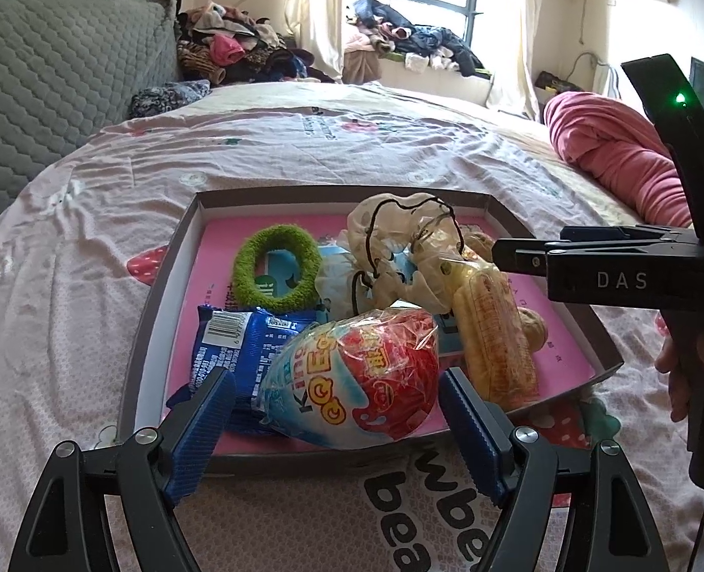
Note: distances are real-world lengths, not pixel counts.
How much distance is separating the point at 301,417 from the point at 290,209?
0.217m

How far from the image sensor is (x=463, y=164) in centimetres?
41.7

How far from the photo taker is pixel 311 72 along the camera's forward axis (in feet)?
5.410

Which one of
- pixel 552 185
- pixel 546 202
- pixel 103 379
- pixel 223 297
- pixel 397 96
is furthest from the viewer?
pixel 397 96

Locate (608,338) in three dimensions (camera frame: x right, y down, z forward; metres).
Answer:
(0.188, 0.038, 0.172)

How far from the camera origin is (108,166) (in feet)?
1.171

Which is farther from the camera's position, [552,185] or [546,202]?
[552,185]

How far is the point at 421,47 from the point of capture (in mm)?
2026

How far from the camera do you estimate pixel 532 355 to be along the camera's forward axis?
0.634 feet

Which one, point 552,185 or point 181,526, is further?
point 552,185

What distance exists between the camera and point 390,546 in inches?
4.24

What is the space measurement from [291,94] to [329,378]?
1.118 m

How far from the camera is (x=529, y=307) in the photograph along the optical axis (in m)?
0.229

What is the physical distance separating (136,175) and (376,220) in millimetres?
352

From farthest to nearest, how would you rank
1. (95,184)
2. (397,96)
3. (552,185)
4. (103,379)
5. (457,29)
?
(457,29) → (397,96) → (552,185) → (95,184) → (103,379)

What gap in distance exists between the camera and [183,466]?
6.4 cm

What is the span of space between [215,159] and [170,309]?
10.65 inches

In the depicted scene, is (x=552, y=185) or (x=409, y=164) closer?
(x=409, y=164)

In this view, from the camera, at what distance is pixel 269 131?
47.7 centimetres

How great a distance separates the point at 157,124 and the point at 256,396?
0.660 metres

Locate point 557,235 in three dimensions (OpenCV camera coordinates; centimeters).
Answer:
(25.4, -6.2, 32.6)

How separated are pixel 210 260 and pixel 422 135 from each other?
49.0 centimetres

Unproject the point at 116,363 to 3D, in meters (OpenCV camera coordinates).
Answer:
(-0.149, 0.049, 0.155)
